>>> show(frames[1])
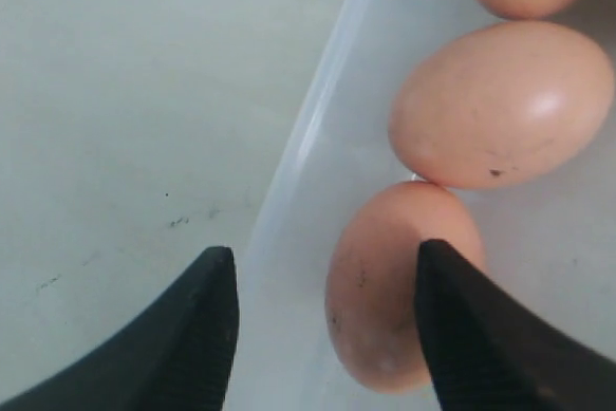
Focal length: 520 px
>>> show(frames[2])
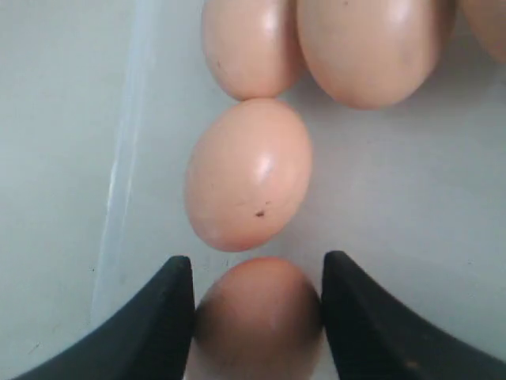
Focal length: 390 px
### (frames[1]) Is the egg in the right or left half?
right

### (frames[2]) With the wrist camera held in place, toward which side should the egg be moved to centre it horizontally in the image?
left

